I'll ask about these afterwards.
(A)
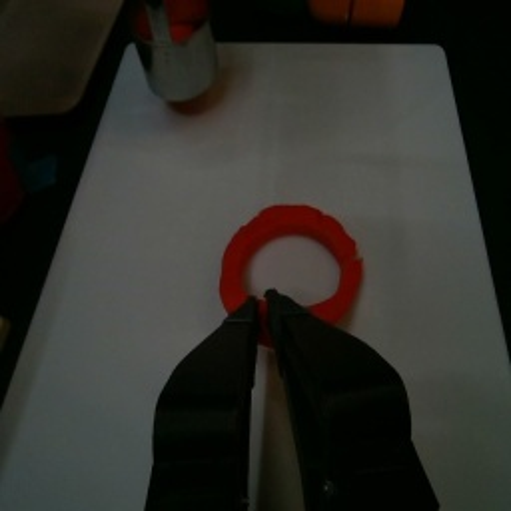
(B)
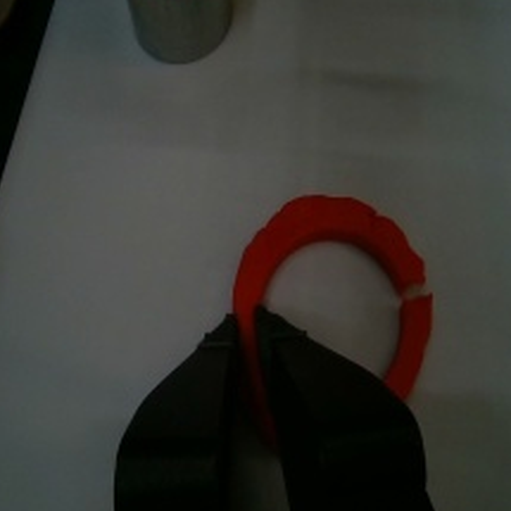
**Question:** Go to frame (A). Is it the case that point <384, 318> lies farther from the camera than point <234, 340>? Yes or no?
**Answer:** Yes.

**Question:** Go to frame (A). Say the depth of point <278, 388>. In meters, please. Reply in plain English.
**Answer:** I'd estimate 0.146 m.

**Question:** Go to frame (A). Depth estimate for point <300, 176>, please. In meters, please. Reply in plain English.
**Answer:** 0.195 m or so.

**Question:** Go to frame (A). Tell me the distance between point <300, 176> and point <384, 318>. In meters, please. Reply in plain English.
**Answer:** About 0.081 m, straight-line.

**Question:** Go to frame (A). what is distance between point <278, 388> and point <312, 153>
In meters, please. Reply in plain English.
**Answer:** The distance is about 0.114 m.

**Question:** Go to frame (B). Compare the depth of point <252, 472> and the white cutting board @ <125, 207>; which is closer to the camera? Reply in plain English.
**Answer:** Point <252, 472> is closer to the camera.

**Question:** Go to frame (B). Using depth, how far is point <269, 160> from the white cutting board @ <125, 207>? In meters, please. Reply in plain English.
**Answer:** About 0.064 m apart.

